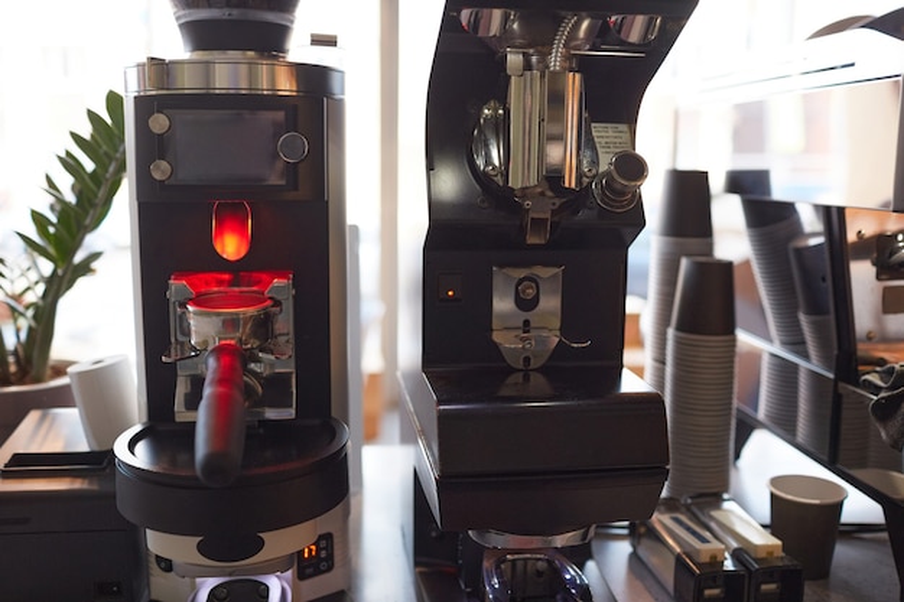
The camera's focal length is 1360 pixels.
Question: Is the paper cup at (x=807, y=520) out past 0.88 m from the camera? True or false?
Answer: true

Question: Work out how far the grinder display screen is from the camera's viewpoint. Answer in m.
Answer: 1.08 m

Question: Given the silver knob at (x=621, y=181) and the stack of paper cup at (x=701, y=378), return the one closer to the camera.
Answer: the silver knob

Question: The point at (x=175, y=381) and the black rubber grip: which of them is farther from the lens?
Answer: the point at (x=175, y=381)

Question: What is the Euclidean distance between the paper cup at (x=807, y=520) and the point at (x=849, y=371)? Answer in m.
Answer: 0.15 m

